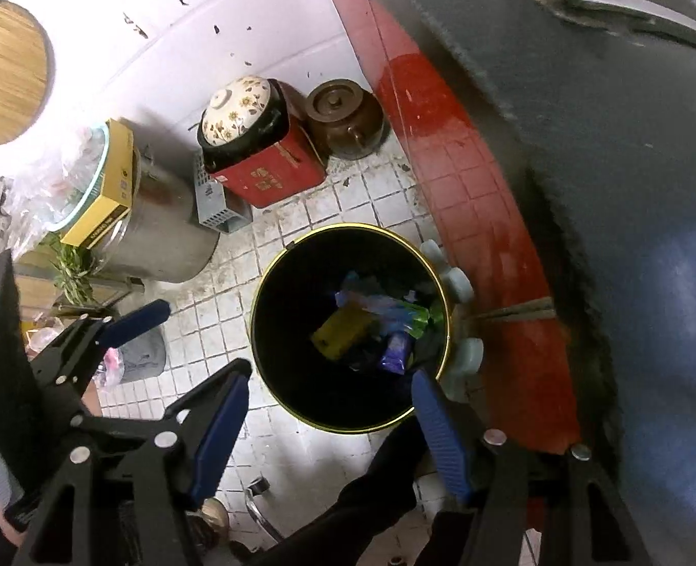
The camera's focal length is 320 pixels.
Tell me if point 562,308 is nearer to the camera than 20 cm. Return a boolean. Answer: True
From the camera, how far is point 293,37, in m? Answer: 0.645
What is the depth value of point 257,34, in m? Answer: 0.601
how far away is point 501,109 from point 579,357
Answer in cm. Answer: 7.8
